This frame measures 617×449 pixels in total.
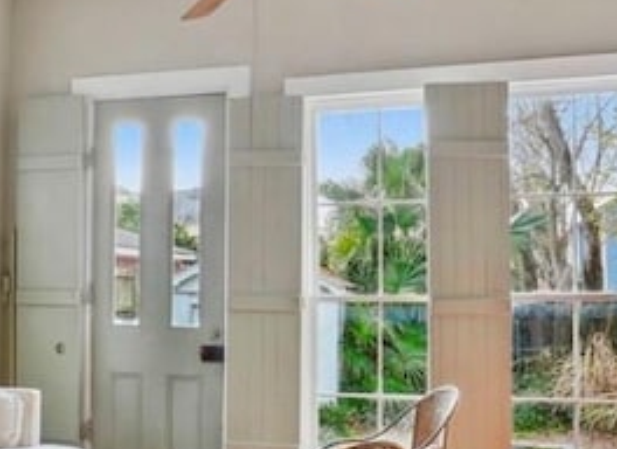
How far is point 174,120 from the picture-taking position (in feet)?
15.7

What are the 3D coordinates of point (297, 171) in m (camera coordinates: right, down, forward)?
(-0.07, -0.27, 4.42)

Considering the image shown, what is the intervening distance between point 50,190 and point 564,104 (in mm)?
2854

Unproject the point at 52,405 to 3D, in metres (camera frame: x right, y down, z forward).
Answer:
(-1.51, 1.07, 4.63)

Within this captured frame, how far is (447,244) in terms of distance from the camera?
419 cm

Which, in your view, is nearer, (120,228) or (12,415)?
(12,415)

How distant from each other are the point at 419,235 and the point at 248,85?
4.09 ft

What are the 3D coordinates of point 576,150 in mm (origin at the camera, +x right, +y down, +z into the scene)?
(1326, -355, 4370)

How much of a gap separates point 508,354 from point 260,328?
1.26 metres

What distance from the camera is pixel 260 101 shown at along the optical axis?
449cm

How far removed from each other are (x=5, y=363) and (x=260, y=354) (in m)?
1.64

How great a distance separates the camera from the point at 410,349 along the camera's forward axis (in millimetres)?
4392

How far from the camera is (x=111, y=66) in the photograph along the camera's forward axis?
15.9ft

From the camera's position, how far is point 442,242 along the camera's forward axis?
4190 millimetres

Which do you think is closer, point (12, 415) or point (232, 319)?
point (12, 415)

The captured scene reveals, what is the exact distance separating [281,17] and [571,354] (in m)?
2.34

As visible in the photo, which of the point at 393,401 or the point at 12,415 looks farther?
the point at 393,401

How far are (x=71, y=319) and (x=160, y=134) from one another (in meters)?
1.20

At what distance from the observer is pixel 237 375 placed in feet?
14.4

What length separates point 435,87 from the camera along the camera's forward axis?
14.0 ft

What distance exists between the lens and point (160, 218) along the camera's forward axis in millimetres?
4746
